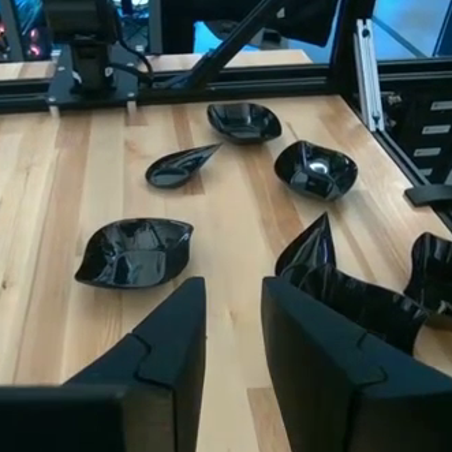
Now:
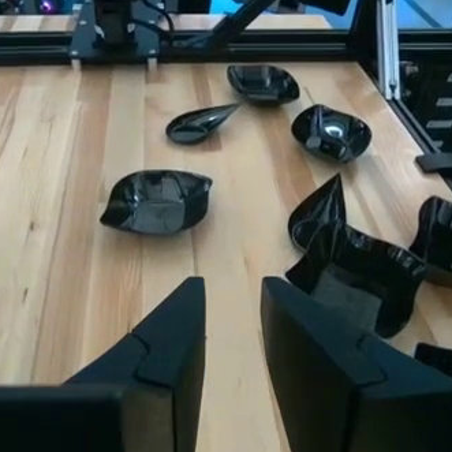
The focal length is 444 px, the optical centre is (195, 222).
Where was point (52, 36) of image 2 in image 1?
[30, 83]
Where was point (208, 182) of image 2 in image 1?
[188, 229]
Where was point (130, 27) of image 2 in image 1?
[108, 71]
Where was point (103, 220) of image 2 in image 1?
[78, 276]
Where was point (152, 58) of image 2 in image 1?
[131, 100]
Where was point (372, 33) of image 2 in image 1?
[351, 66]
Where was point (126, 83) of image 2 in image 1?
[105, 128]
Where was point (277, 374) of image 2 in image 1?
on the gripper
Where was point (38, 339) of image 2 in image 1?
hidden
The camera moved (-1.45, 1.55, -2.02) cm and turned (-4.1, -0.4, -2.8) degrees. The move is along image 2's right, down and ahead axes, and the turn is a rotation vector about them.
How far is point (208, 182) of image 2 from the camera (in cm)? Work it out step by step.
Same point in image 1: (188, 229)
Lens distortion: small
With the camera's turn undone = (188, 229) rotated by (4.1, 0.4, 2.8) degrees = (192, 197)
Shift in x = 192 − 208 = -16 px
Pixels from centre = 192 − 195 = -3 px
Depth = (focal length × move right − pixels from centre × move ahead) ÷ shift = (444 × (-1.45) − (-3) × (-2.02)) ÷ (-16) = (-643.8 − 6.06) ÷ (-16) = -649.86 ÷ (-16) = 40.6 cm
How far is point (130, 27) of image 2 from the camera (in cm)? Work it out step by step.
Same point in image 1: (108, 71)
Lens distortion: small
With the camera's turn undone = (108, 71) rotated by (4.1, 0.4, 2.8) degrees = (117, 31)
Shift in x = 117 − 130 = -13 px
Pixels from centre = 117 − 195 = -78 px
Depth = (focal length × move right − pixels from centre × move ahead) ÷ shift = (444 × (-1.45) − (-78) × (-2.02)) ÷ (-13) = (-643.8 − 157.56) ÷ (-13) = -801.36 ÷ (-13) = 61.6 cm
